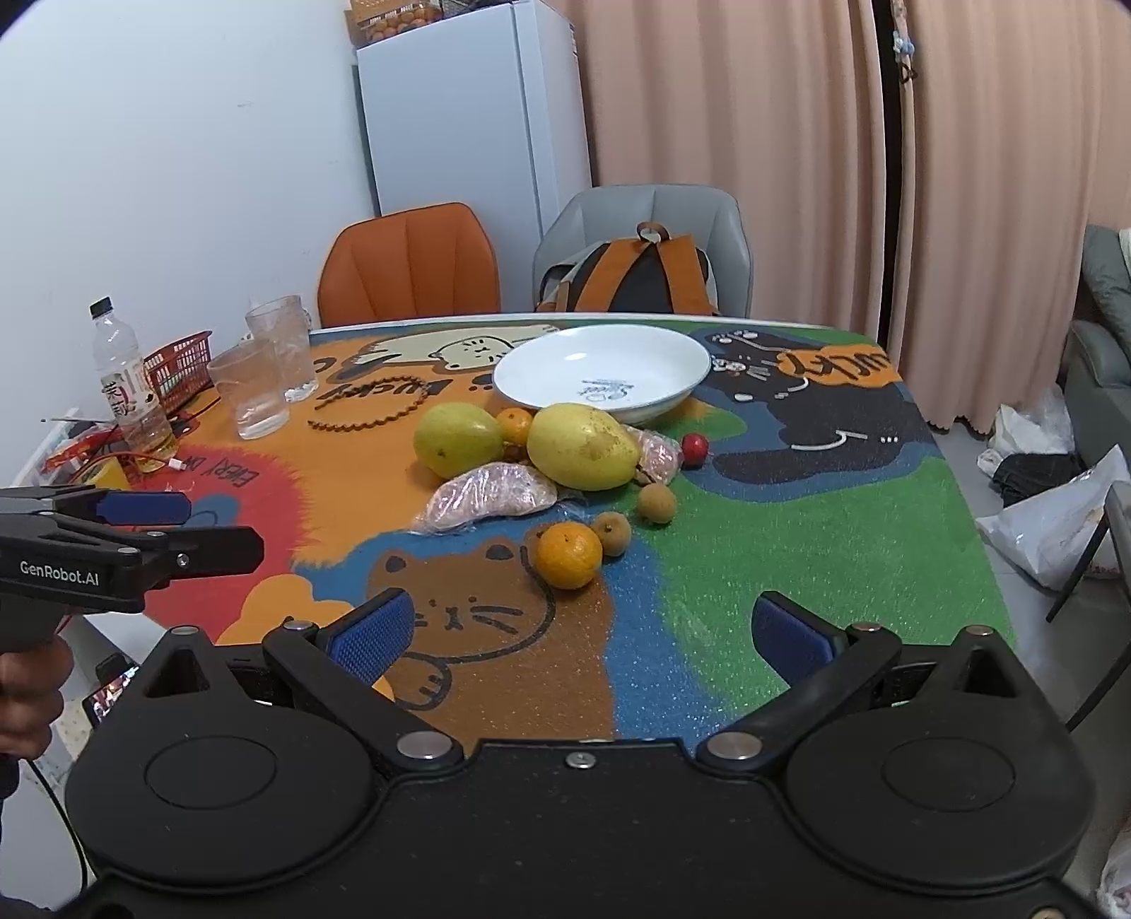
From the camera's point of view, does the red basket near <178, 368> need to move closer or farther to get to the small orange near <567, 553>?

closer

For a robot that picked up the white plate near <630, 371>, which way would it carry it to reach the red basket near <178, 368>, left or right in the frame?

left

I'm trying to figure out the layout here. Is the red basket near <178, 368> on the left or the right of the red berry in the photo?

left

